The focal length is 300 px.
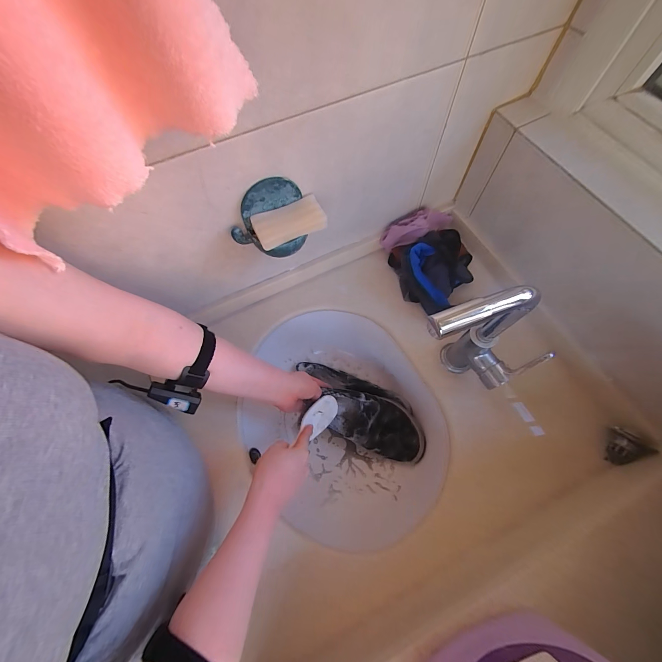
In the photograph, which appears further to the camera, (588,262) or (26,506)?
(588,262)

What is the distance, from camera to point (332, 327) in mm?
648

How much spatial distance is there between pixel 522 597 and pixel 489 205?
59.2cm

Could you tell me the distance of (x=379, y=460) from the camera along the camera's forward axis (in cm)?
63.2

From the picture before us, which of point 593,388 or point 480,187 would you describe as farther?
point 480,187

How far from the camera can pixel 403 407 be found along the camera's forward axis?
630mm

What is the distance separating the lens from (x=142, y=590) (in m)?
0.291

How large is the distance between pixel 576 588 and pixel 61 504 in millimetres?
508

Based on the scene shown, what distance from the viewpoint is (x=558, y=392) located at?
20.47 inches

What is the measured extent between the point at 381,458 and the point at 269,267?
45.1cm

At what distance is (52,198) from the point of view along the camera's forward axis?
24.4cm

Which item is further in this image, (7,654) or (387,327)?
(387,327)

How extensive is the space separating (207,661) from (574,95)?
77.5cm

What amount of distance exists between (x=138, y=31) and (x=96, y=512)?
0.336 meters

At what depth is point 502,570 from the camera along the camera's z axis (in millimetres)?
359

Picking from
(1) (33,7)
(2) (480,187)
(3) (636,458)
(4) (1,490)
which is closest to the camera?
(1) (33,7)

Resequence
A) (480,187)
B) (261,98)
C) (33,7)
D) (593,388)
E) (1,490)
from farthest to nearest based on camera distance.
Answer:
(480,187)
(593,388)
(261,98)
(1,490)
(33,7)

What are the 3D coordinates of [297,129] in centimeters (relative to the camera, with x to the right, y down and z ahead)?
(-4.1, -24.5, 36.5)

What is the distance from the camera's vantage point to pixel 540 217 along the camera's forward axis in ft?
1.609

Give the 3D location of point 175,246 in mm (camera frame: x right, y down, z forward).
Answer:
(-221, -120, 425)

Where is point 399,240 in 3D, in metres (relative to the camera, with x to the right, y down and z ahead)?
(0.135, -0.179, 0.594)

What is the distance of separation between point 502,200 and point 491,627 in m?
0.606

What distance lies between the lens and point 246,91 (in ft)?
0.732
